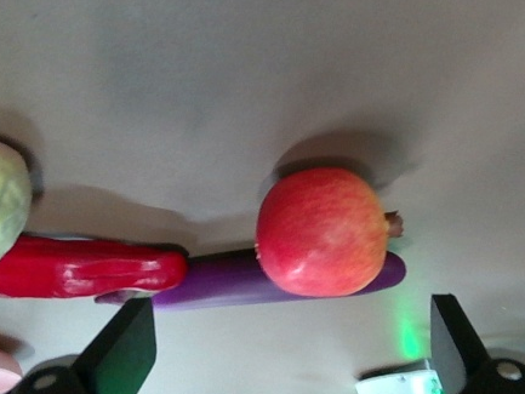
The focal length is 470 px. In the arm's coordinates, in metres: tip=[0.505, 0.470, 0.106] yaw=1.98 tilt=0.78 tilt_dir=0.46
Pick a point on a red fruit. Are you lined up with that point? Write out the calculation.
Red fruit: pixel (323, 227)
Spot straight below the gripper: (288, 85)
Offset right in the image ~ 0.014 m
Offset up in the image ~ -0.061 m
Image right, in the arm's axes = (cos(yaw), sin(yaw)) = (cos(1.98), sin(1.98)) = (-0.398, 0.917)
Image up, in the arm's axes = (-sin(yaw), cos(yaw)) = (-0.917, -0.398)
Move = offset right * image right + offset up * image up = 0.014 * (-0.398, 0.917) + (-0.061) * (-0.917, -0.398) = (0.050, 0.037) m
Target = tip + move = (0.505, 0.470) + (0.050, 0.037) = (0.555, 0.507) m
Length of the move = sqrt(0.050**2 + 0.037**2) = 0.062 m
Lined up (within 0.02 m)? 0.062 >= 0.02, so no
